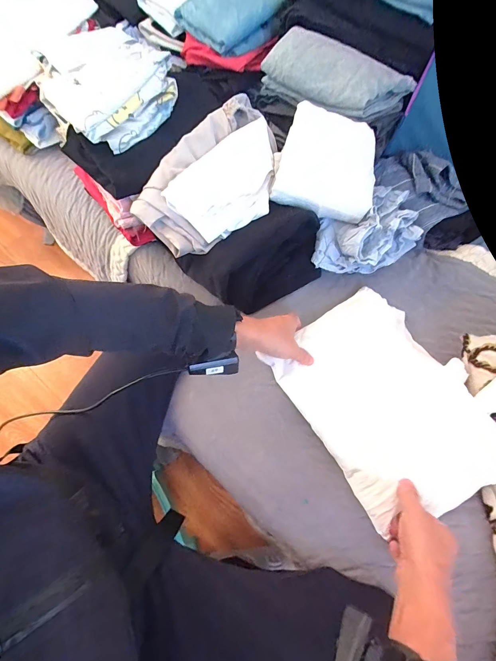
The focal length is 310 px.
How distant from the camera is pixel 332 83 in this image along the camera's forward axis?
0.525 m

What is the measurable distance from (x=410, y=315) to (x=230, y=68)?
636mm

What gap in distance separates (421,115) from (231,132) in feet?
1.163

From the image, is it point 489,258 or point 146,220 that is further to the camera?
point 489,258

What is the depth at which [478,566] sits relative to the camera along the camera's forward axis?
419mm

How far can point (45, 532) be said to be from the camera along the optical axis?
22.2 centimetres

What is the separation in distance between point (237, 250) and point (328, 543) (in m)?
0.451

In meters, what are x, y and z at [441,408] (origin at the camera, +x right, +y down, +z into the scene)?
(0.293, 0.117, 0.470)

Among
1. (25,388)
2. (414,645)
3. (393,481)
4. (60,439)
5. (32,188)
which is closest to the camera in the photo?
(414,645)

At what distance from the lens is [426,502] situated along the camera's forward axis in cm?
44.5

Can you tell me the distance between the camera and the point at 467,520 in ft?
1.445

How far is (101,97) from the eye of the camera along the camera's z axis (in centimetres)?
48.1

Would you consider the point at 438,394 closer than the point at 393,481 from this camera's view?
No

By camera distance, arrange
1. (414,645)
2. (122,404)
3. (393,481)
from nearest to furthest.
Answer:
1. (414,645)
2. (393,481)
3. (122,404)

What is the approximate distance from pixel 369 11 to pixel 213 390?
69.6 cm

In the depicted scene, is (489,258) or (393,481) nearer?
(393,481)

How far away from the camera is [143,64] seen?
51.5 centimetres

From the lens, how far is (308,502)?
0.455 meters

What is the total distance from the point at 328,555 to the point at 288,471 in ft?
0.390

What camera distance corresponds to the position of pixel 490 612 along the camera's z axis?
401mm

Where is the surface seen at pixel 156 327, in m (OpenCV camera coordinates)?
(-0.098, -0.004, 0.333)

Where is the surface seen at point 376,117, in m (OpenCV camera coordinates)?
(0.229, -0.381, 0.554)

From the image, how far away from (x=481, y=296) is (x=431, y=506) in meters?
0.356
